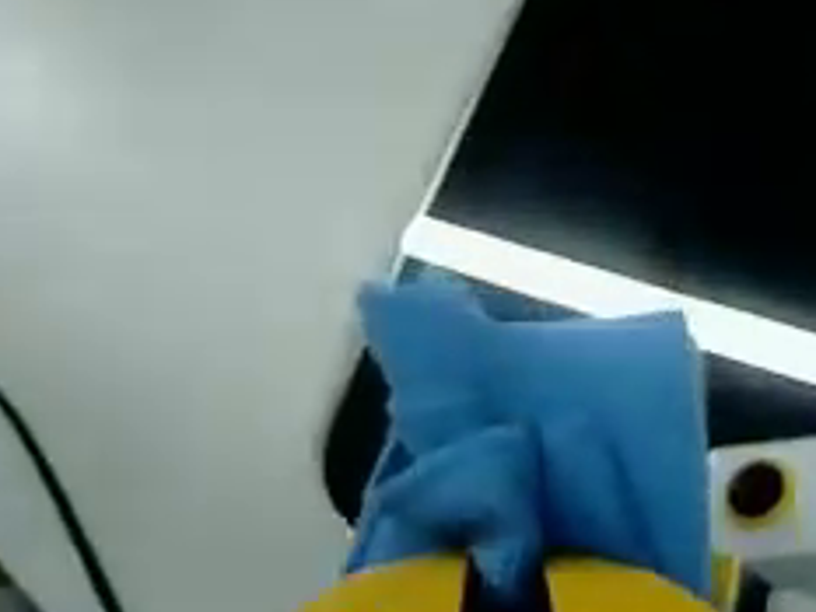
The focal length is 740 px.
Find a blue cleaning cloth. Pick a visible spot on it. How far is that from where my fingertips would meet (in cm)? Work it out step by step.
Where the fingertips would meet: at (528, 526), depth ~ 12.8 cm
Blue cleaning cloth: at (551, 435), depth ~ 11.1 cm
Forward = object depth - fingertip depth = 11.1 - 12.8 = -1.7 cm
Right of the fingertips ~ 0.2 cm
Down from the fingertips ~ -2.3 cm
Straight-line distance = sqrt(forward**2 + right**2 + down**2) = sqrt((-1.7)**2 + 0.2**2 + (-2.3)**2) = 2.9 cm
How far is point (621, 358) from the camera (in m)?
0.117
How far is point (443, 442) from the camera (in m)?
0.113
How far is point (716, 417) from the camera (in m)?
0.126
